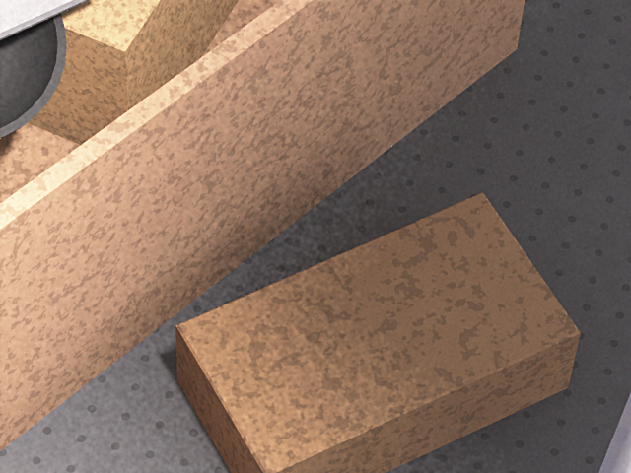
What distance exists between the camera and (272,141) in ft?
2.705

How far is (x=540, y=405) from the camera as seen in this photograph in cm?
84.0

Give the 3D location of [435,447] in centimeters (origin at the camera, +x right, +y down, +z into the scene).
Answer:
(4.0, 7.0, 82.7)

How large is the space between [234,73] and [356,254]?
0.088m

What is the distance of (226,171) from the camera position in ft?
2.671

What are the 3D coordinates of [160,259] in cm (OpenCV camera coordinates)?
(-5.1, 0.8, 82.0)

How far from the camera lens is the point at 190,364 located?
32.02 inches

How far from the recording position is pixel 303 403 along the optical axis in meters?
0.795

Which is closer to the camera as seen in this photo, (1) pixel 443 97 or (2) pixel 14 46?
(2) pixel 14 46

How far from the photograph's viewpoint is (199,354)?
0.804 m

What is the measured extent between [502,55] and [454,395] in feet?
0.551

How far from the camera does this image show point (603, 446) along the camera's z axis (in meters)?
0.832

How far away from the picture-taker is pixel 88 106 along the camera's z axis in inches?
34.19

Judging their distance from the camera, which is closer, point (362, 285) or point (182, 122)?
point (182, 122)

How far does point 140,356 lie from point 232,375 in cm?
5.7

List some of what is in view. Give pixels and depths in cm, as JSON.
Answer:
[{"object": "box", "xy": [379, 350], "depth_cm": 80.7}]

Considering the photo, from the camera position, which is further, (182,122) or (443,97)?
(443,97)

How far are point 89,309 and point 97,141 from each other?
0.078 meters
